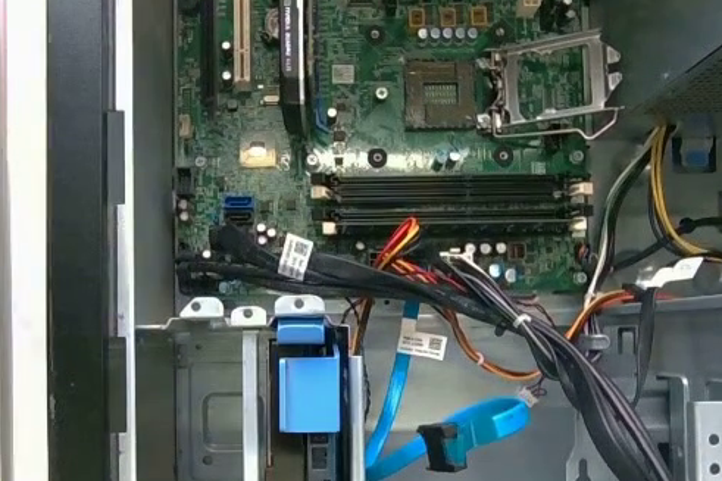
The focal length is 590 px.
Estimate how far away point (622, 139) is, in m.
0.355
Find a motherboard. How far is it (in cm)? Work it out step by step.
Location: (350, 93)
Opposite edges: (177, 126), (578, 126)
Size in pixels = 578 - 177 = 401 px
Actual size ≈ 23.5 cm
Depth = focal length · actual size / size in pixels = 590 · 23.5 / 401 = 34.6 cm
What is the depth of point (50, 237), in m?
0.190
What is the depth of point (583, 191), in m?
0.327
